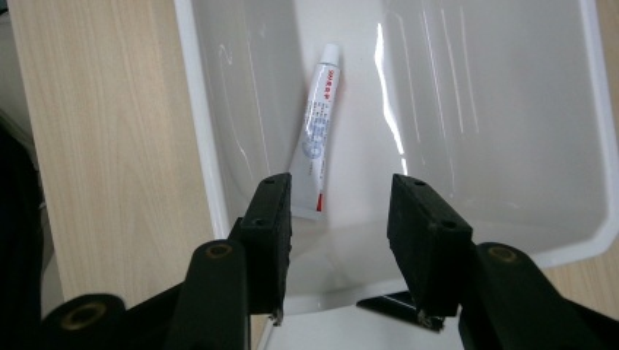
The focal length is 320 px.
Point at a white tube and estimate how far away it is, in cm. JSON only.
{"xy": [308, 158], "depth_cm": 25.1}
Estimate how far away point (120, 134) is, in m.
0.255
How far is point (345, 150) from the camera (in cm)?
26.2
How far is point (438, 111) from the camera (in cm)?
26.3
